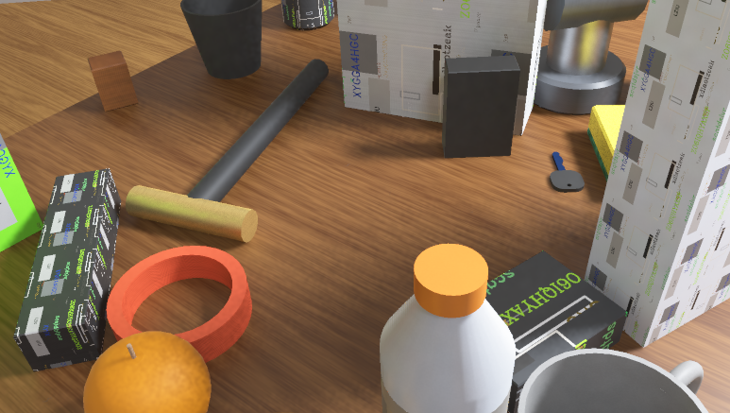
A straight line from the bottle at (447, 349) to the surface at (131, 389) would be 17.9 cm long.
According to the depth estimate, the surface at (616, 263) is 41.7 cm from the camera.
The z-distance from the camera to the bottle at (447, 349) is 26.6 cm.
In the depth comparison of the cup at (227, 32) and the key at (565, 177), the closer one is the key.
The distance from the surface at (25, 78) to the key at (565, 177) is 228.6 cm.
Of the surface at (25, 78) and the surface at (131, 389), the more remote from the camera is the surface at (25, 78).
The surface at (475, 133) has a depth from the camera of 58.2 cm.
